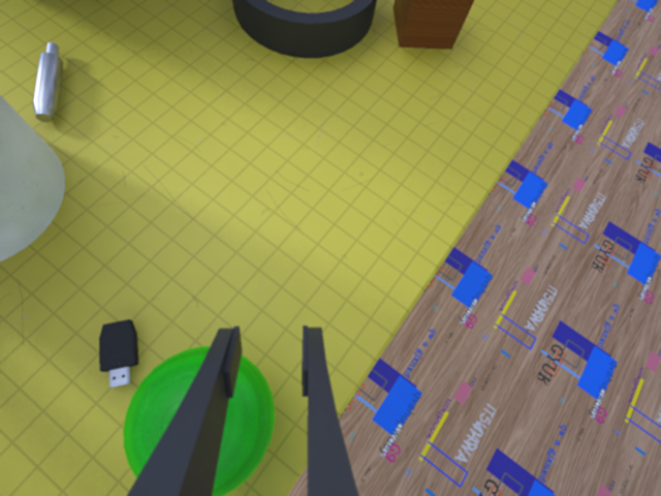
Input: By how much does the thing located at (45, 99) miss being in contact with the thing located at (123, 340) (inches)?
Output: 5
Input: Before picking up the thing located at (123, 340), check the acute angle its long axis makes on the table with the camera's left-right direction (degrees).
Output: 77
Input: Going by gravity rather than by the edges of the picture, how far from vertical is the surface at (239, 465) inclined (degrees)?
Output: 37
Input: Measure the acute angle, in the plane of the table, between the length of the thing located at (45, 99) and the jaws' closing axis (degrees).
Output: 83
